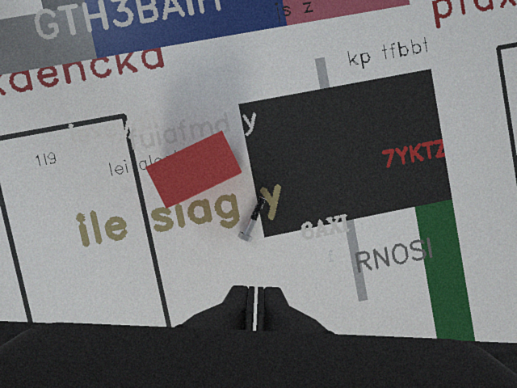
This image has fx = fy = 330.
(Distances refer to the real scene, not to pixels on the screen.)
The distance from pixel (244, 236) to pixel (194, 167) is 3 inches.
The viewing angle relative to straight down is 4°.
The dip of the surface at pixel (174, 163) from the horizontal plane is 0°.
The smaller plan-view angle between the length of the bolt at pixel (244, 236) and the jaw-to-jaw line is 68°.
